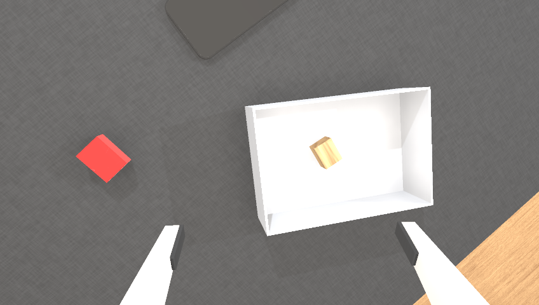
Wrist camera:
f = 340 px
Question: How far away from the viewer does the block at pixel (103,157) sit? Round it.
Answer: 36 cm

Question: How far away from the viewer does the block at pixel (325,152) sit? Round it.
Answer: 41 cm

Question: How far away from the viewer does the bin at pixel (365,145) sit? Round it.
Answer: 44 cm

